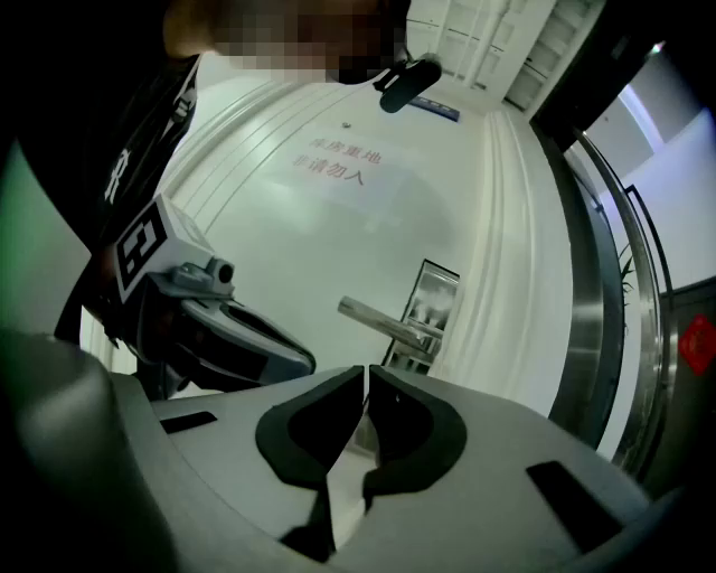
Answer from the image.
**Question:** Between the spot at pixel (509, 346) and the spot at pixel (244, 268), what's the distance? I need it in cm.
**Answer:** About 45.8 centimetres

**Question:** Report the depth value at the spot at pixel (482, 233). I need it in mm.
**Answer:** About 272 millimetres

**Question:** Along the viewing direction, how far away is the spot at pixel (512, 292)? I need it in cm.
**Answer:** About 22.0 centimetres

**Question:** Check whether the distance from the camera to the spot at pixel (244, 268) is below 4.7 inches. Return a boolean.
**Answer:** False

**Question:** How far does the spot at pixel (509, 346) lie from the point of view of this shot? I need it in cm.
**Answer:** About 20.0 centimetres

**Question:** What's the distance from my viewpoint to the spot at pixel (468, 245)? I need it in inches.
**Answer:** About 11.1 inches

